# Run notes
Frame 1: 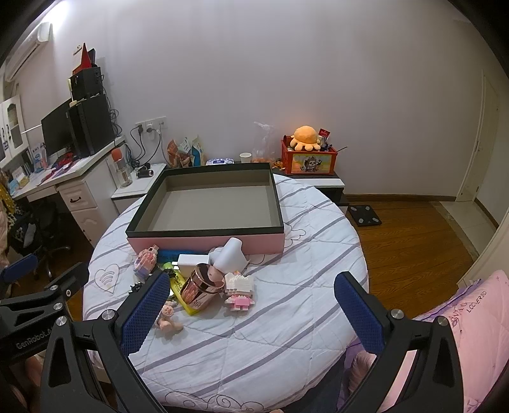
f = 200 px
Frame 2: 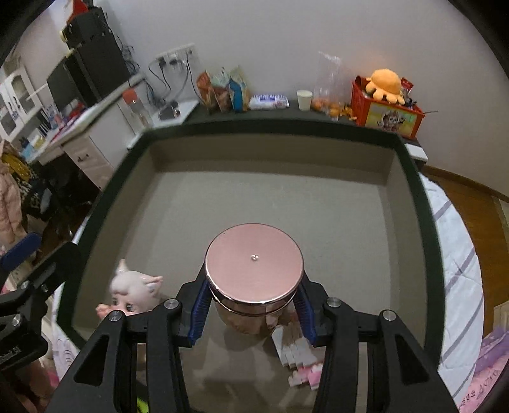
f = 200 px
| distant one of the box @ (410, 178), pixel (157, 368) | the box @ (410, 178) |
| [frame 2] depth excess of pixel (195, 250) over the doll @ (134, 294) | 5.9 centimetres |
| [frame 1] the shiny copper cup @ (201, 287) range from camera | 23.2 centimetres |
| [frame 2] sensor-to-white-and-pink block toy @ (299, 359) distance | 8.9 centimetres |
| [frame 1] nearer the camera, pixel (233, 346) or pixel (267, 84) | pixel (233, 346) |
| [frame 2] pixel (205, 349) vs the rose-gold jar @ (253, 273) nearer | the rose-gold jar @ (253, 273) |
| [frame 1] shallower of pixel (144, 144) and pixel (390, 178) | pixel (144, 144) |
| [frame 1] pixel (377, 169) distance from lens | 140.0 centimetres |
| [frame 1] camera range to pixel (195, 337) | 22.2 centimetres |
